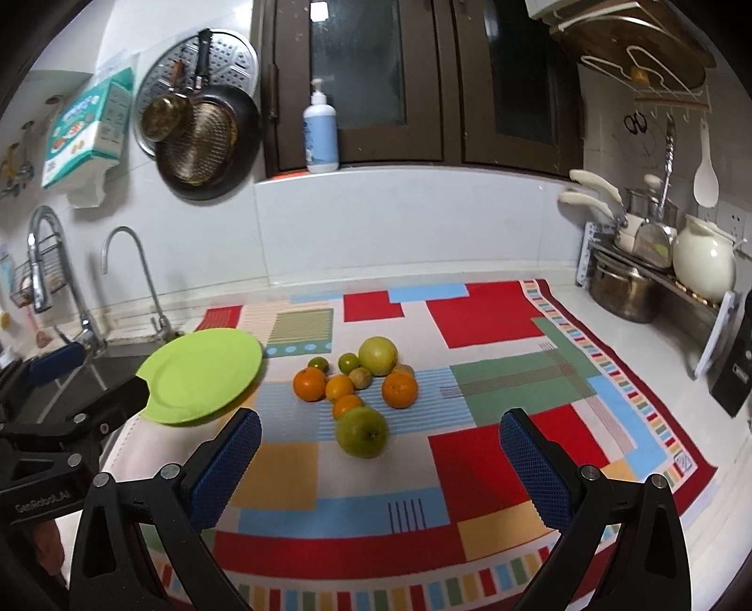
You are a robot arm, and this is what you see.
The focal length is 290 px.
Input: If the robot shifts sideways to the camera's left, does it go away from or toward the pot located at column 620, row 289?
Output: away from
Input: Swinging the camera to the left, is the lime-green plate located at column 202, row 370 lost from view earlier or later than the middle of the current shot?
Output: later
